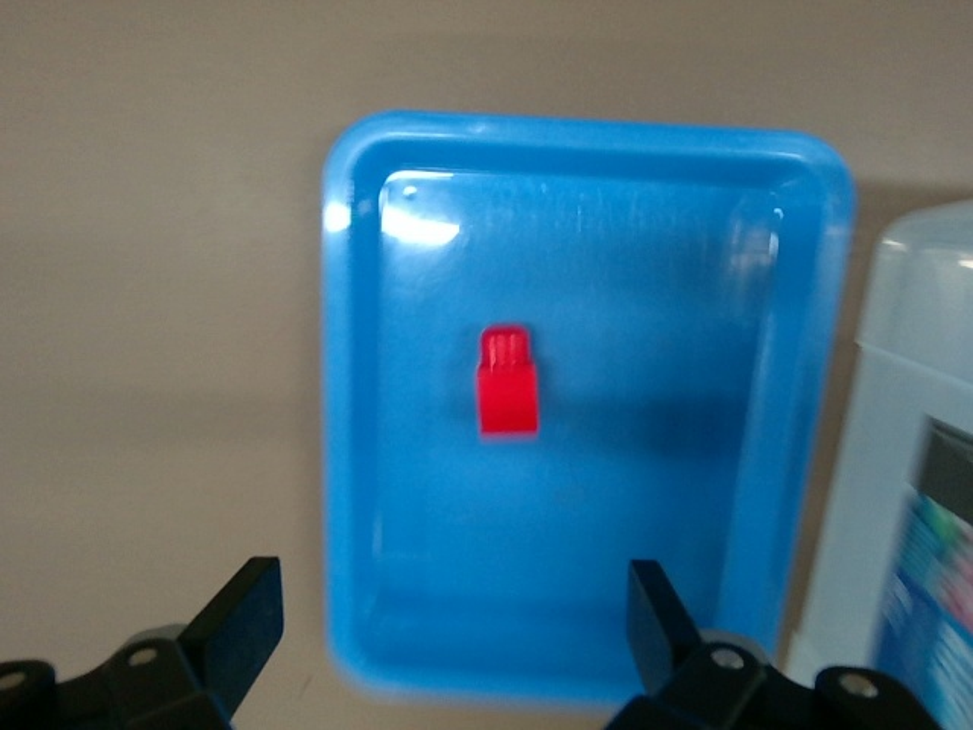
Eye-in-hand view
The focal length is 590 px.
(1) Say the move that gets the fingers lined up with the blue tray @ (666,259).
Solution: 4.3 inches to the right, 4.3 inches up.
(2) If we only count the gripper's forward direction, how far is the blue tray from the fingertips?
Solution: About 7.0 inches.
